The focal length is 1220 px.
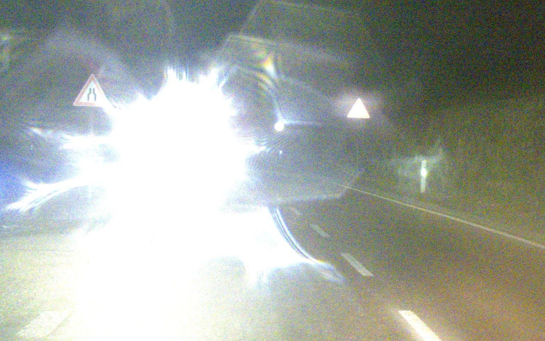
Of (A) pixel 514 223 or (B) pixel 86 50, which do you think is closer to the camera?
(A) pixel 514 223

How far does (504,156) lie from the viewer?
26634 millimetres

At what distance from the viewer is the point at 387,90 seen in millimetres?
46531

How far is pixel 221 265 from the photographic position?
610 inches

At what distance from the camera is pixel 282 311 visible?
11343 mm

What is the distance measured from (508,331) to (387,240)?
3655 cm

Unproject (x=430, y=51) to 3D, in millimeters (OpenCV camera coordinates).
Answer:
(6783, -5062, 52229)

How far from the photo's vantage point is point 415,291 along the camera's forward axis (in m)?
13.0

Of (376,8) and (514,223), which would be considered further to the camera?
(376,8)

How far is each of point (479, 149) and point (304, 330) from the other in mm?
20241

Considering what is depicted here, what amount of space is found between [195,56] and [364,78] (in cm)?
1907

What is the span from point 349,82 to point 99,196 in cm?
2001

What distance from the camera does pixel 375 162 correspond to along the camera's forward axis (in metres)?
46.7

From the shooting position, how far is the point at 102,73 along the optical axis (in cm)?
2821

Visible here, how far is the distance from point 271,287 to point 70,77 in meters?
16.1

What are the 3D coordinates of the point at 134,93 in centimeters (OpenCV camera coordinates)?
(-318, -175, 2825)

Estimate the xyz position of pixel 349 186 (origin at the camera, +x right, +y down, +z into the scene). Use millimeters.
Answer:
(2931, 619, 46731)

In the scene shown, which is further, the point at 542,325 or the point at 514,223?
the point at 514,223

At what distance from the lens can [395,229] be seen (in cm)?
4652

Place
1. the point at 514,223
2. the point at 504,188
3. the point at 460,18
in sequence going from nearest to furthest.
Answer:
the point at 514,223 < the point at 504,188 < the point at 460,18

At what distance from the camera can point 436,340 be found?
9674mm

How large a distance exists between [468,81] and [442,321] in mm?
38299

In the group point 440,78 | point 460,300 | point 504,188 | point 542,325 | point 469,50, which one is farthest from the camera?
point 440,78
